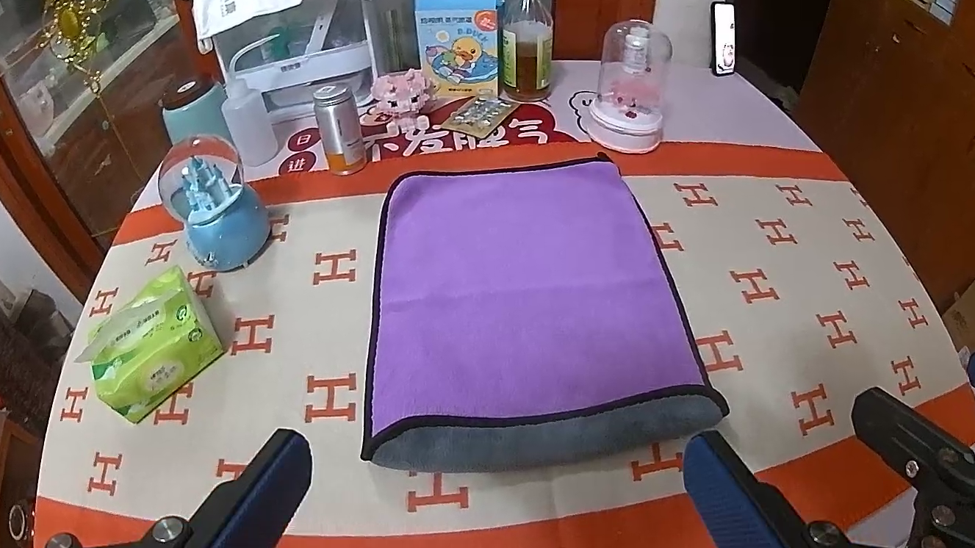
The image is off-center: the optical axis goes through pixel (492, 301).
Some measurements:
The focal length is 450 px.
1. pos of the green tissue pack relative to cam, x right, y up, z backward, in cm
(-30.3, -3.1, -32.8)
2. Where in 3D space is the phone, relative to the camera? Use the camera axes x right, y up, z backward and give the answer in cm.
(45.1, 58.4, -66.4)
